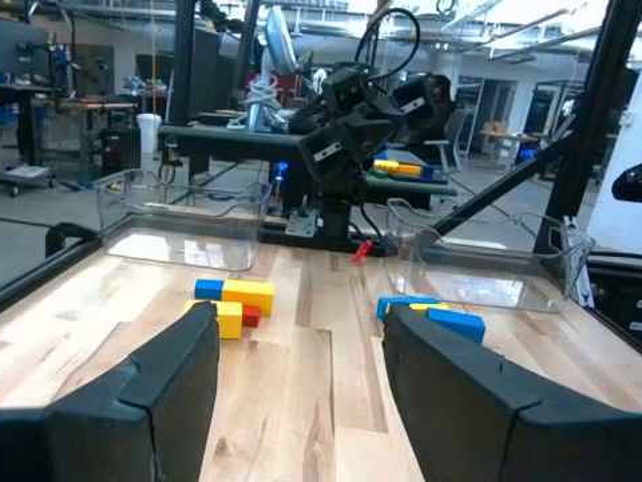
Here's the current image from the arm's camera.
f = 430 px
Seen from the wrist camera, the blue block located at <207, 287> is offset from the fingertips by three inches to the left.
The straight-line distance between the gripper tips and the yellow block located at <252, 293> is sixteen inches.
The blue block located at <207, 287> lies ahead of the gripper tips, along the gripper axis, by sixteen inches.
